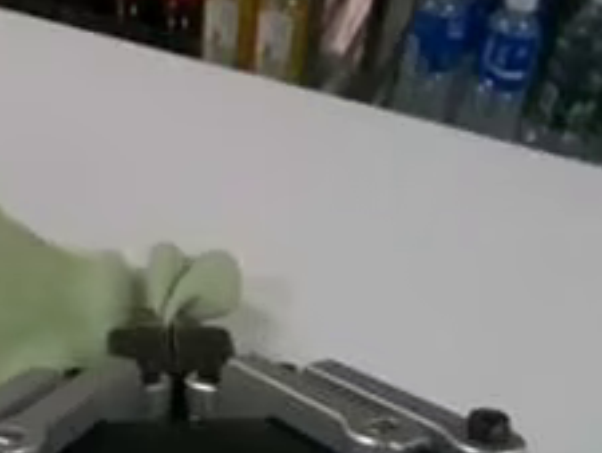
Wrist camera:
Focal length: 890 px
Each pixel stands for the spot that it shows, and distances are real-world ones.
dist the spot at pixel (600, 207) to the spot at pixel (70, 135)? Round it.
About 7 inches.

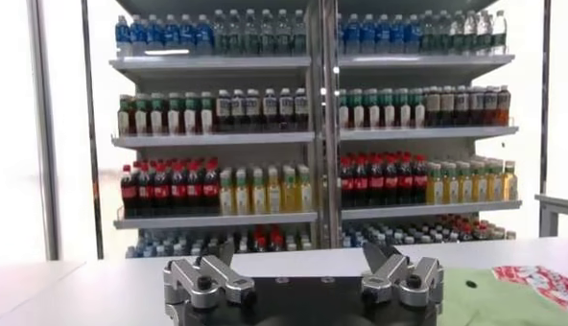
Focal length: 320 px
dist the spot at pixel (286, 65) to the spot at pixel (11, 57)? Round it.
About 68 inches.

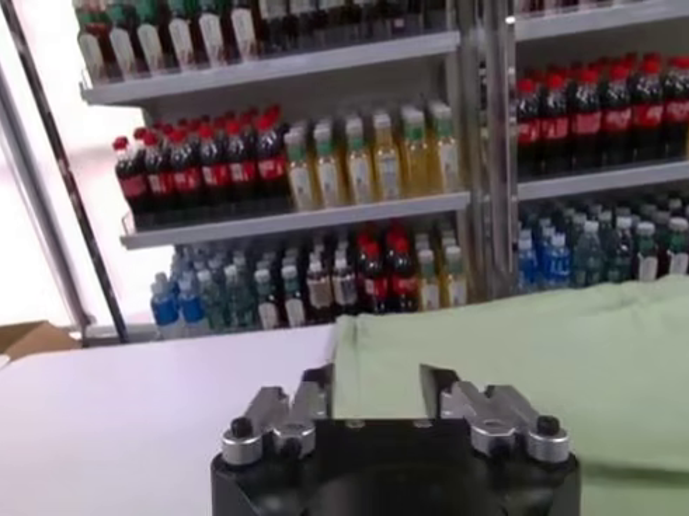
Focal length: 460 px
dist the spot at pixel (324, 80) to the spot at pixel (674, 42)? Round it.
About 39 inches.

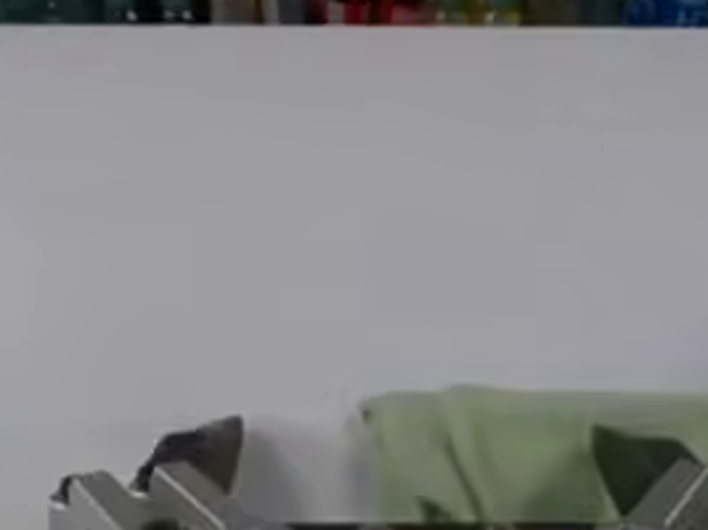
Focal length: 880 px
dist the spot at pixel (123, 382) to the spot at pixel (391, 374)? Round it.
About 3 inches.

